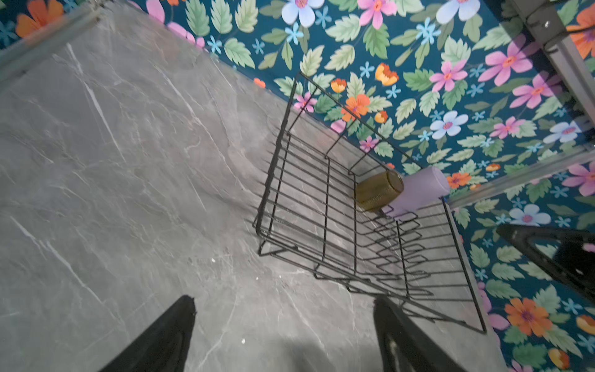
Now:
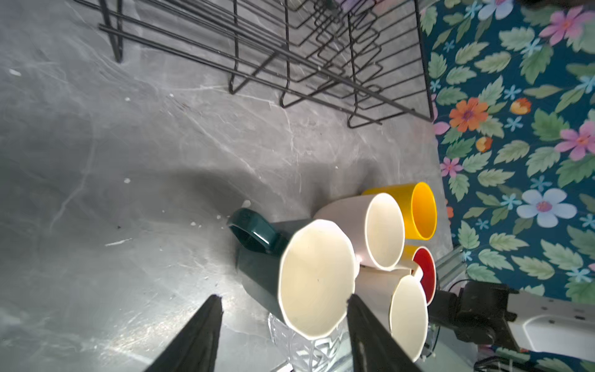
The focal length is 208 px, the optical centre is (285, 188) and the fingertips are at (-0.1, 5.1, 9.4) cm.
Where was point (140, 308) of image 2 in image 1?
out of view
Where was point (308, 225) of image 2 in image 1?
out of view
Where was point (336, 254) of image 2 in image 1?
out of view
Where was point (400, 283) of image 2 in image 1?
out of view
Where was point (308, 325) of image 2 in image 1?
out of view
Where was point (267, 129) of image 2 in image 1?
[336, 308]
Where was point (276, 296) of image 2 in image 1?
out of view
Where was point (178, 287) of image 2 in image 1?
out of view
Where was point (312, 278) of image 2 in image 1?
out of view
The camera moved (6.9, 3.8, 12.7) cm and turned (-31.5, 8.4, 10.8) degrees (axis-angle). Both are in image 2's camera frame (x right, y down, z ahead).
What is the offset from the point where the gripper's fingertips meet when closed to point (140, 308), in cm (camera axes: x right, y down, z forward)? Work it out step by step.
Same point in image 1: out of view, so can't triangulate
Estimated depth ≈ 18.8 cm
Right of the camera ≈ -13.2 cm
Down from the camera ≈ 10.2 cm
Offset = (right, down, depth) - fingertips = (-13.2, 10.2, 18.8) - (-0.1, 5.1, 9.4) = (-13.1, 5.1, 9.4) cm
Between the fingers? no
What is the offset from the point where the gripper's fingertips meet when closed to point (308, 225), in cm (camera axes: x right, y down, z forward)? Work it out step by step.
Same point in image 1: out of view, so can't triangulate
Estimated depth ≈ 16.5 cm
Right of the camera = (x - centre x) * depth / focal length = (308 - 285) * 16.5 / 208 = 1.8 cm
Down from the camera = (y - centre y) * depth / focal length = (225 - 188) * 16.5 / 208 = 2.9 cm
Offset = (right, down, depth) - fingertips = (1.8, 2.9, 16.5) - (-0.1, 5.1, 9.4) = (1.9, -2.2, 7.1) cm
Between the fingers? no
